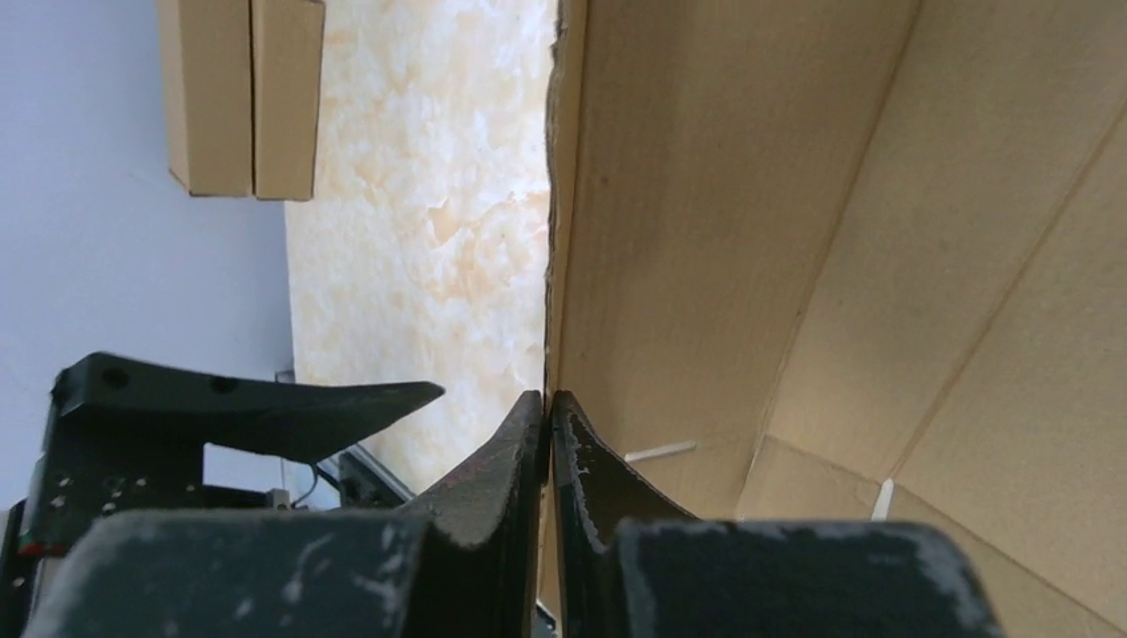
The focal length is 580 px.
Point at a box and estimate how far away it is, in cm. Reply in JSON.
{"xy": [241, 45], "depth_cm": 48.0}
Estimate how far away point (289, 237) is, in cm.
63.7
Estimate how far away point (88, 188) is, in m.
0.553
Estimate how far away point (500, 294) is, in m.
0.371
